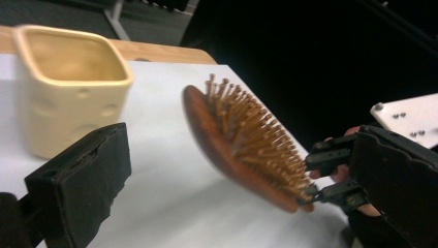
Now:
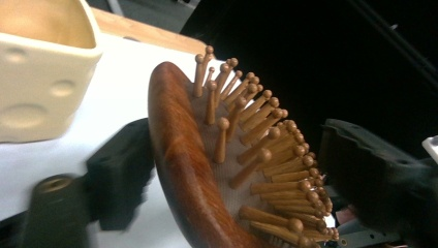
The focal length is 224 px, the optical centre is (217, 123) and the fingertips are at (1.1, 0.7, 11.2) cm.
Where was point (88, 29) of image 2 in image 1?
[118, 65]
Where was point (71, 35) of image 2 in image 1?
[105, 70]
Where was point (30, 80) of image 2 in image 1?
[89, 108]
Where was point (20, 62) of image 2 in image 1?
[84, 97]
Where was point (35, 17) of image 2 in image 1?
[80, 62]
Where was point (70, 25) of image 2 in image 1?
[103, 63]
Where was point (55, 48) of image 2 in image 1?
[105, 84]
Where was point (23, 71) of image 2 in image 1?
[86, 103]
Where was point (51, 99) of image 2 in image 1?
[101, 119]
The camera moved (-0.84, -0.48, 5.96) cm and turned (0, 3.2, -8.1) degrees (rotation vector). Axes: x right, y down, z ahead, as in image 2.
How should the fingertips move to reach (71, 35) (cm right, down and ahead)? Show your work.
Match in image 1: (105, 70)
Lens distortion: small
Corrected for the turn = (105, 70) rotated by (0, -3.2, 8.1) degrees = (98, 52)
Parallax in x = 98 - 71 = 27 px
Pixels from centre = 98 - 217 = -119 px
Depth = (focal length * move right - pixels from centre * move ahead) / parallax = (224 * (-0.84) - (-119) * 5.96) / 27 = (-188.16 - (-709.24)) / 27 = 521.08 / 27 = 19.3 cm
Right of the camera ≈ -12.7 cm
Down from the camera ≈ -7.7 cm
From the fingertips = (right, down, depth) - fingertips = (-12.7, -7.7, 19.3) - (1.1, 0.7, 11.2) = (-13.8, -8.4, 8.1) cm
Would closing now pinch that exact spot? no
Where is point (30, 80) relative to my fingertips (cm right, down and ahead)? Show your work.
Match in image 1: (89, 108)
Lens distortion: small
Corrected for the turn = (89, 108) rotated by (0, -3.2, 8.1) degrees = (75, 88)
Parallax in x = 75 - 30 = 45 px
Pixels from centre = 75 - 217 = -142 px
Depth = (focal length * move right - pixels from centre * move ahead) / parallax = (224 * (-0.84) - (-142) * 5.96) / 45 = (-188.16 - (-846.32)) / 45 = 658.16 / 45 = 14.6 cm
Right of the camera = (x - centre x) * depth / focal length = (30 - 217) * 14.6 / 224 = -12.2 cm
Down from the camera = (y - centre y) * depth / focal length = (80 - 123) * 14.6 / 224 = -2.8 cm
From the fingertips = (right, down, depth) - fingertips = (-12.2, -2.8, 14.6) - (1.1, 0.7, 11.2) = (-13.3, -3.5, 3.4) cm
Would closing now pinch that exact spot? no
